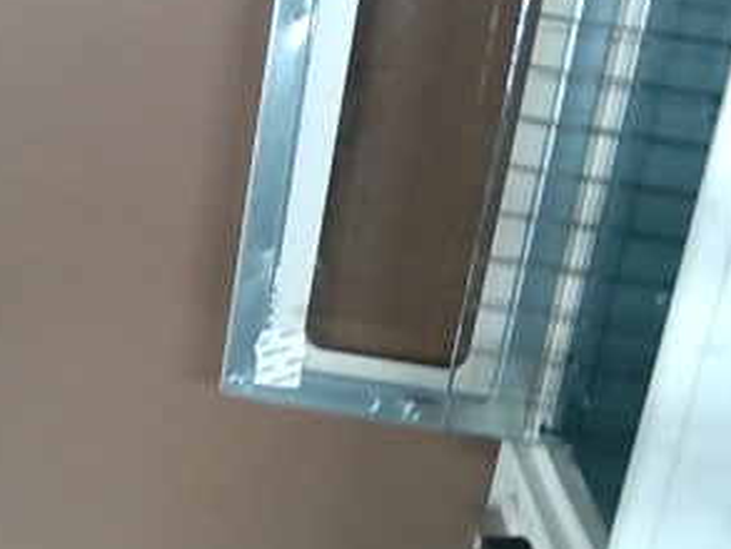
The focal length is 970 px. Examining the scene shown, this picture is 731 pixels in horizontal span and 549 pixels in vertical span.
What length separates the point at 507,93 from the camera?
512 millimetres

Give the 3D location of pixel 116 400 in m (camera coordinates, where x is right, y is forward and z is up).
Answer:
(-0.146, 0.556, -0.073)

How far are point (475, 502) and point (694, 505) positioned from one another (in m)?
0.25

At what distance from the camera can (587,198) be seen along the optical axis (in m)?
0.49

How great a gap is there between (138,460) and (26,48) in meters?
0.25

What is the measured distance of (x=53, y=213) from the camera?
520 mm

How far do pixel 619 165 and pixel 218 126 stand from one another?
0.684 feet

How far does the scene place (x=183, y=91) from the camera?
1.662 ft

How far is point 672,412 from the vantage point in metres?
0.34

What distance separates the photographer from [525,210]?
515mm

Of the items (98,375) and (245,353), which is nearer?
(245,353)

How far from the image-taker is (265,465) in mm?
575

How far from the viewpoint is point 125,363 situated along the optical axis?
21.65 inches

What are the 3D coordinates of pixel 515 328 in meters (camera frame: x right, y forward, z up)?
(0.079, 0.529, -0.028)

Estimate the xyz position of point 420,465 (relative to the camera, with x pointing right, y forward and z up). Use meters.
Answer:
(0.031, 0.582, -0.112)

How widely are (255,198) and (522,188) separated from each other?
0.461 feet

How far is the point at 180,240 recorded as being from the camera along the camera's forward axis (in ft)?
1.74

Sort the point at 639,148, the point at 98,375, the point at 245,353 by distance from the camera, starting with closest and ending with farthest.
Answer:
1. the point at 639,148
2. the point at 245,353
3. the point at 98,375

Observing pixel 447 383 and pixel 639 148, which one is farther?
pixel 447 383

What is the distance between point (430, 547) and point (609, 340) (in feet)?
0.59

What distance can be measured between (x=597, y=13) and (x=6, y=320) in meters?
0.36

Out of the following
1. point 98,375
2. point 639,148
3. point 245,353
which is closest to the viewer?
point 639,148
